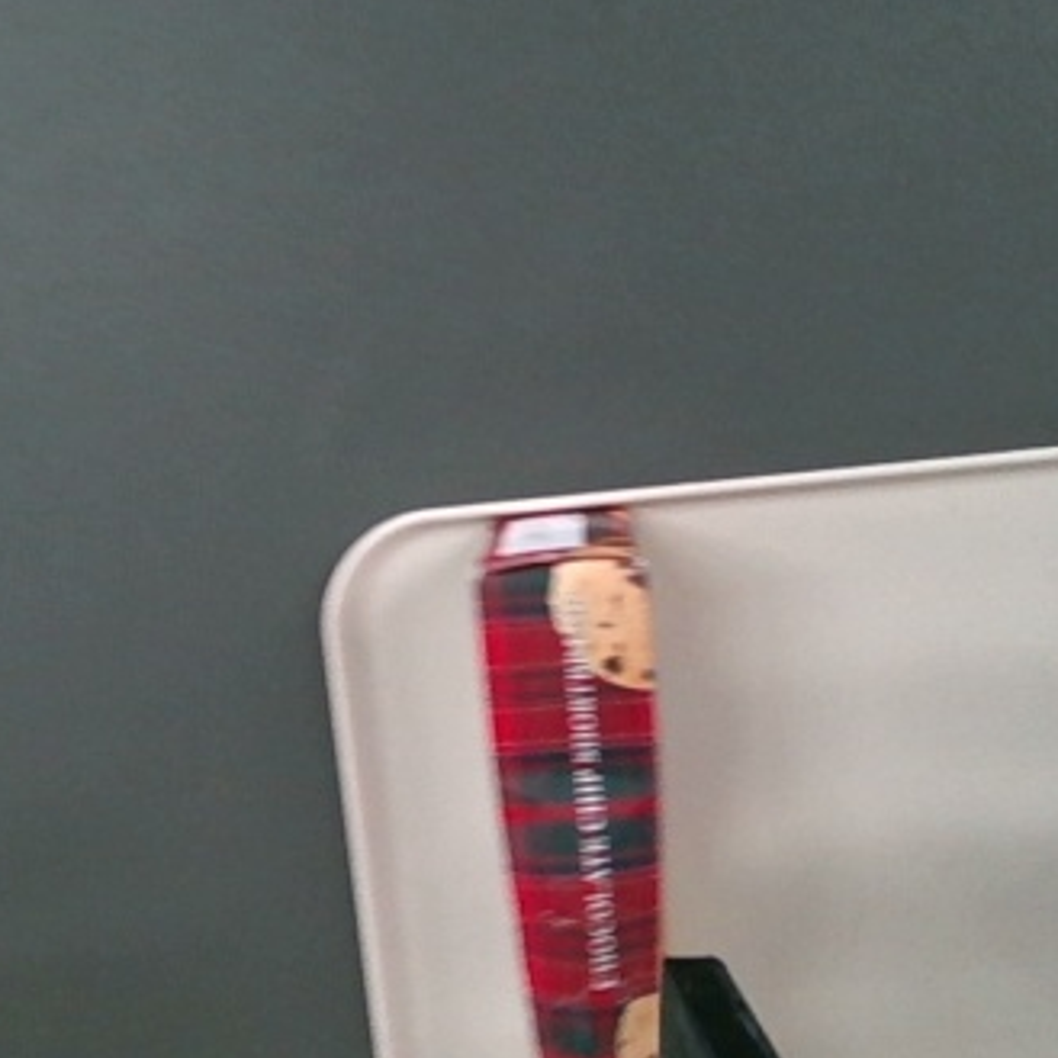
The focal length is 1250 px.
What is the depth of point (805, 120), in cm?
32.9
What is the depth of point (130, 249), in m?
0.349
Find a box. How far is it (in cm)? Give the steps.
Pixel: (580, 808)
Opposite edges: (520, 920), (661, 908)
Apparent size = √((661 − 520)² + (920 − 908)²) = 142 px
True size ≈ 3.0 cm
Distance from the camera = focal length × true size / apparent size = 1250 × 3.0 / 142 = 26.4 cm
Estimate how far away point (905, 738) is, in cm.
35.4
